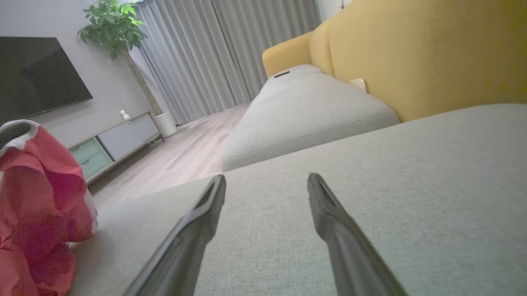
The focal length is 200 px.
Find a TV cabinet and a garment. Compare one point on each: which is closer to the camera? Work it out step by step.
TV cabinet: pixel (119, 137), depth: about 232.5 cm
Garment: pixel (37, 197), depth: about 21.7 cm
Depths: 21.7 < 232.5
Closer to the camera: garment
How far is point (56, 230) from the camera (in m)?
0.260
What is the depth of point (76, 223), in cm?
29.0
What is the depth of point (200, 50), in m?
3.434
